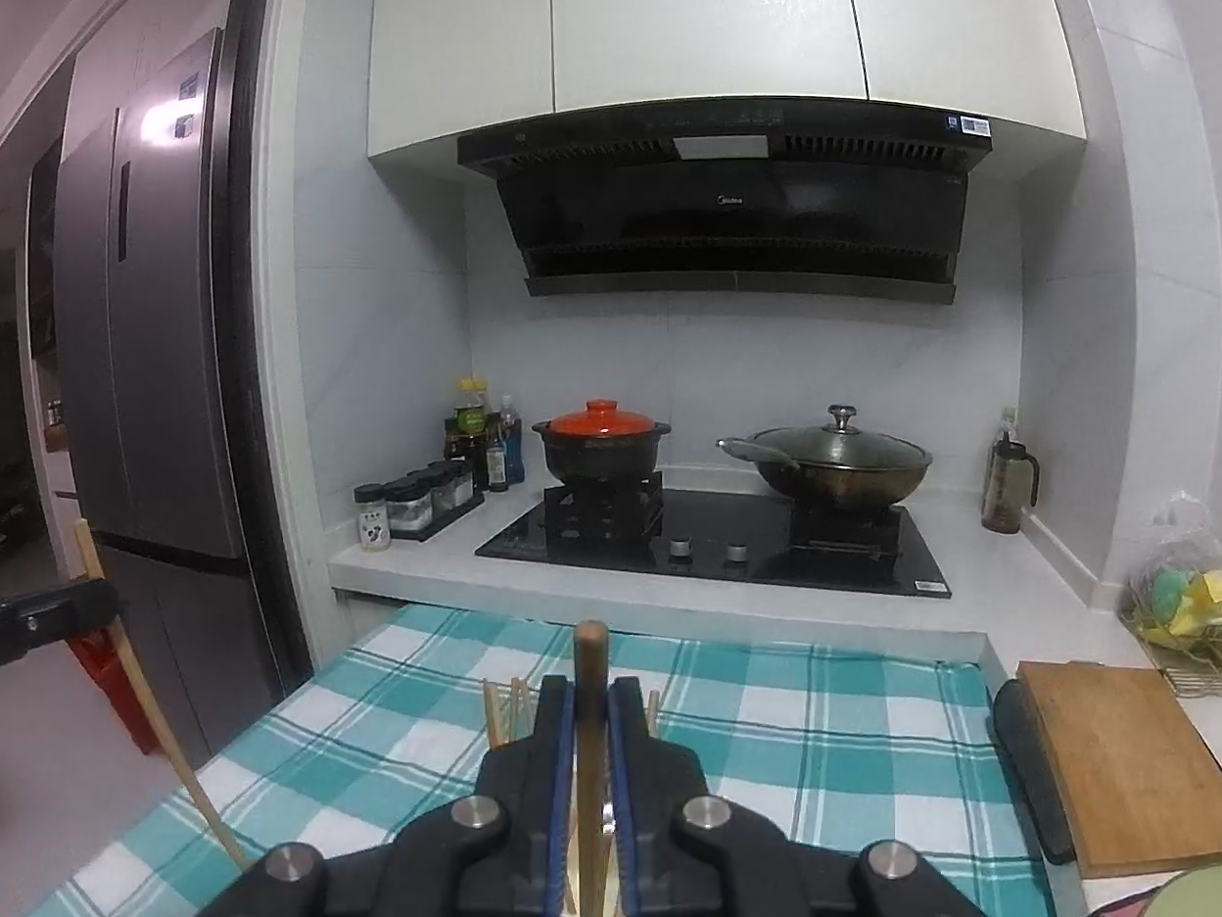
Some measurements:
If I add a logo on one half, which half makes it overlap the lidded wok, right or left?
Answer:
right
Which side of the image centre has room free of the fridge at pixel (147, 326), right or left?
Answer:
right
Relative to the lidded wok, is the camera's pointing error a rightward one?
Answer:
no
